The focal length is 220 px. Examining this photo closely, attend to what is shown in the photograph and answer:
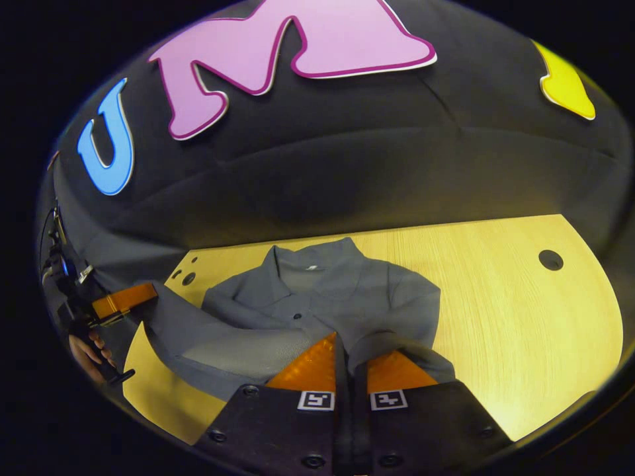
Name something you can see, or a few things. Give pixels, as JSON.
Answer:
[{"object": "sleeve", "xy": [198, 336]}]

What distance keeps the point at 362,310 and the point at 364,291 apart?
1.43 inches

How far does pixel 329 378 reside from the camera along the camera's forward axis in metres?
0.081

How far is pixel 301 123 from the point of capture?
22.0 centimetres

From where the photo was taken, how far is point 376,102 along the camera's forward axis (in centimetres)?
18.3

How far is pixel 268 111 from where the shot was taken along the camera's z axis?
0.676ft

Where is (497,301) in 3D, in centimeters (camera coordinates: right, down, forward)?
(24.3, 9.9, 20.0)

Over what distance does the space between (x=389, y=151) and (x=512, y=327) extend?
1.025ft

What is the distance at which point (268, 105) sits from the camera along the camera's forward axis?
0.650 feet

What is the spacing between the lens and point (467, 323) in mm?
200

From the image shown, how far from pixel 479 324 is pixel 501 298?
6.0cm

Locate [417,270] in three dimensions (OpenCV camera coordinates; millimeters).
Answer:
(158, 59, 305)

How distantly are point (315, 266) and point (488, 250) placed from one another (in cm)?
31.2

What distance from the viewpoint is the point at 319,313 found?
30.0 cm

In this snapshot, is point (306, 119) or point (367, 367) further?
point (306, 119)

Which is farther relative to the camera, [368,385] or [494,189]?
[494,189]

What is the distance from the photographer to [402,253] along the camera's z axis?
0.346 metres

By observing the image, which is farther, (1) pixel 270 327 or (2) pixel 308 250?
(2) pixel 308 250
